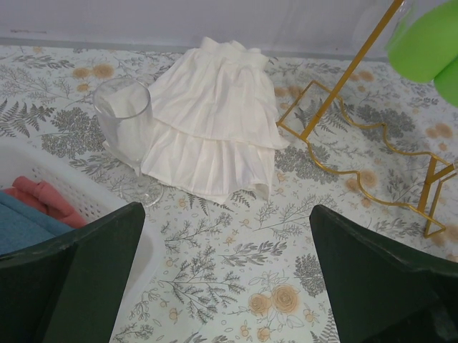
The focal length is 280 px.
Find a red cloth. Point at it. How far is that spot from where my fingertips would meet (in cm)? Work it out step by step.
Where the fingertips would meet: at (223, 210), depth ~ 14.9 cm
Red cloth: at (40, 196), depth ~ 33.5 cm
Forward = object depth - fingertip depth = 33.5 - 14.9 = 18.6 cm
Right of the fingertips ~ -22.8 cm
Down from the fingertips ~ 0.7 cm
Straight-line distance = sqrt(forward**2 + right**2 + down**2) = sqrt(18.6**2 + (-22.8)**2 + 0.7**2) = 29.4 cm
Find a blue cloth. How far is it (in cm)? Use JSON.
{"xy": [26, 226], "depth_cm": 28.7}
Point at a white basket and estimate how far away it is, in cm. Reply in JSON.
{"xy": [21, 160], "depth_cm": 34.0}
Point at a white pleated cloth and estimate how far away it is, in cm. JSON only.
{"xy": [215, 136], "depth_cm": 46.4}
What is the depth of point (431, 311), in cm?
6.0
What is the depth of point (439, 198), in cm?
54.6
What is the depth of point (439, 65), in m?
0.404
